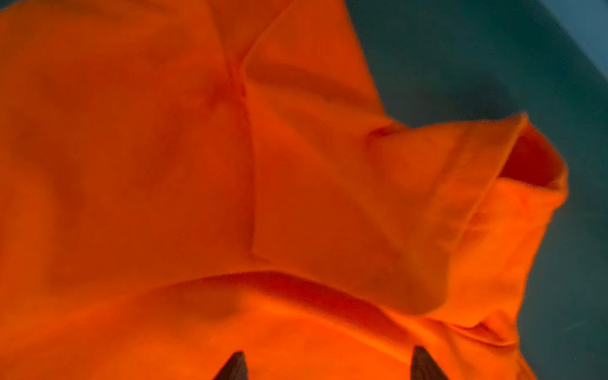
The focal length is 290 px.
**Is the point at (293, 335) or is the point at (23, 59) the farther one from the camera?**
The point at (293, 335)

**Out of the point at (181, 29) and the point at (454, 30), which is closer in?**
The point at (181, 29)

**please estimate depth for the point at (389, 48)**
12.3 centimeters

